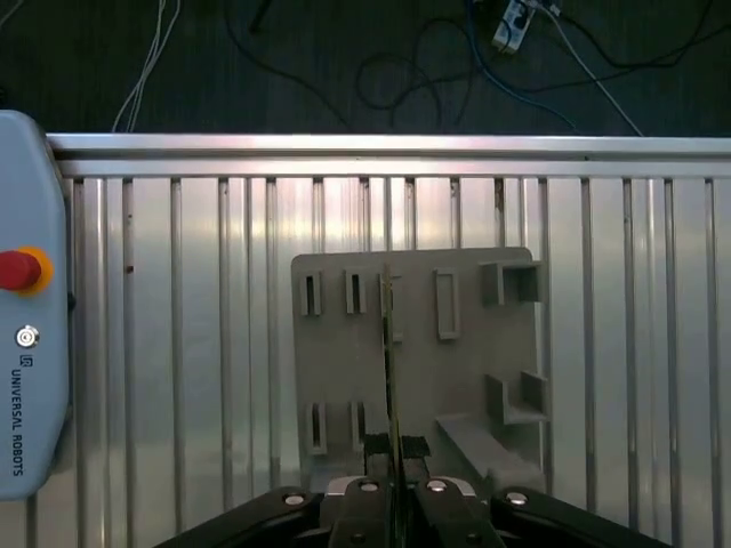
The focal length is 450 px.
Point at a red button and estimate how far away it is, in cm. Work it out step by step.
Location: (18, 267)
Endpoints: (20, 252), (20, 289)
Size in pixels = 289 − 252 = 37 px
Actual size ≈ 2.6 cm
Depth = focal length × actual size ÷ size in pixels = 450 × 2.6 ÷ 37 = 31.6 cm
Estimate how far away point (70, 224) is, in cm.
37.3
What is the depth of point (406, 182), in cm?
39.5
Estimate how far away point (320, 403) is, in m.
0.374
